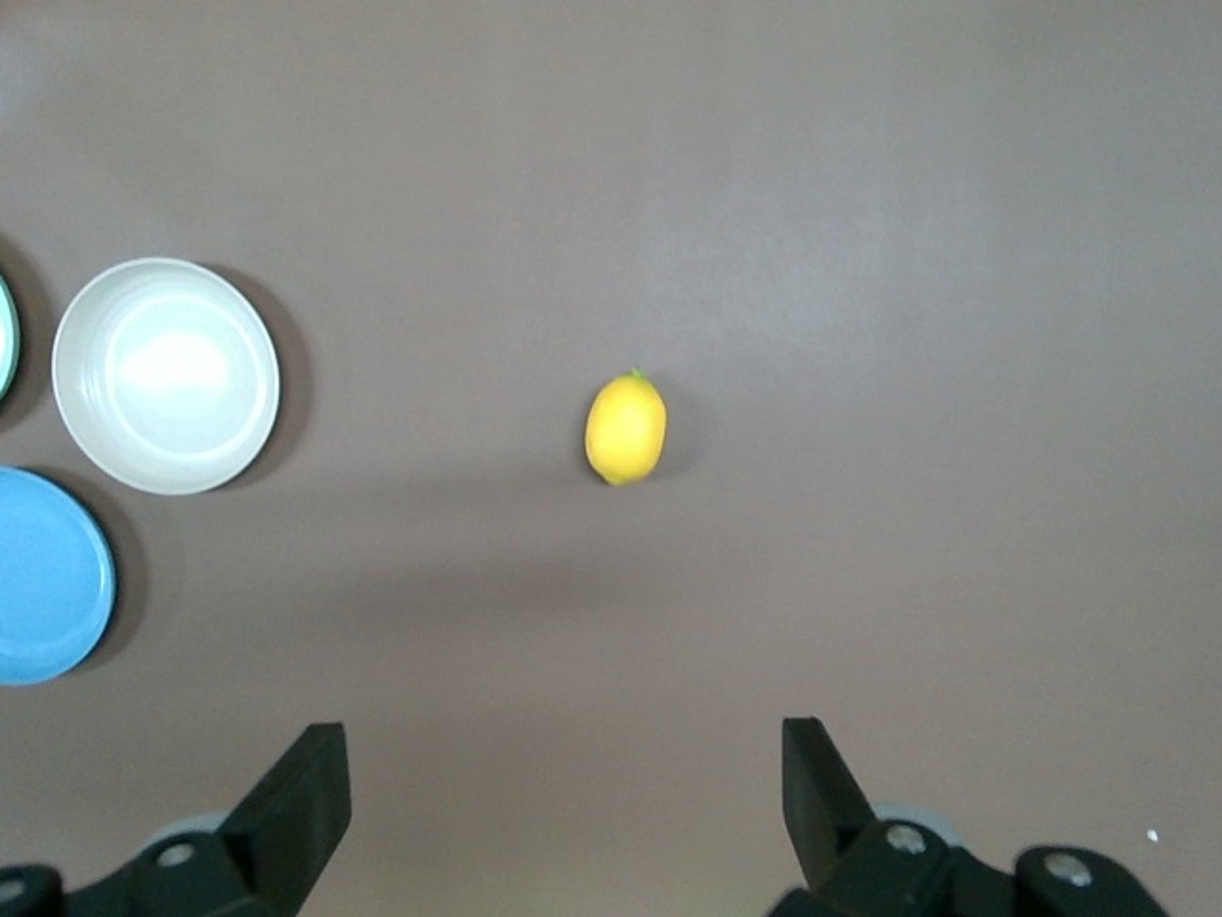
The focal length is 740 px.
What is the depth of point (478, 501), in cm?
63.5
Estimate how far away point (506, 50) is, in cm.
59.1
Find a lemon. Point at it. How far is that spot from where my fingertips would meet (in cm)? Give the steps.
Where the fingertips would meet: at (567, 730), depth ≈ 16.4 cm
Lemon: at (625, 428), depth ≈ 55.9 cm
Forward = object depth - fingertip depth = 55.9 - 16.4 = 39.5 cm
Right of the fingertips ≈ 1.8 cm
Down from the fingertips ≈ -8.4 cm
Distance = √(forward² + right² + down²) = √(39.5² + 1.8² + (-8.4)²) = 40.4 cm
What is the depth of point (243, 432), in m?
0.63
